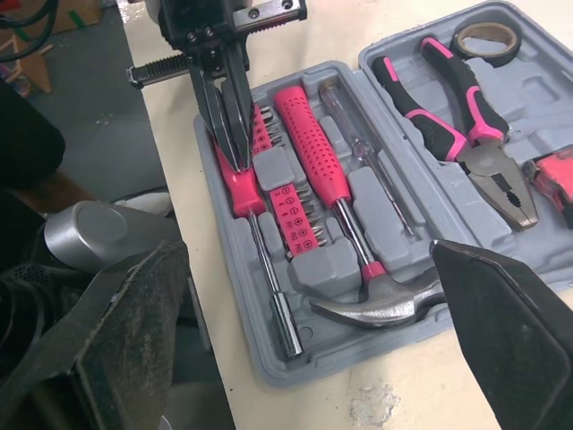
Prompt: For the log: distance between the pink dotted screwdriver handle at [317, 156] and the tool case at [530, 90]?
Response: 15.5 centimetres

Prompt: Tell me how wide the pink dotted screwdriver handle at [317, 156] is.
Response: 2.1 centimetres

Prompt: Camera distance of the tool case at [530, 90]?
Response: 23.8 centimetres

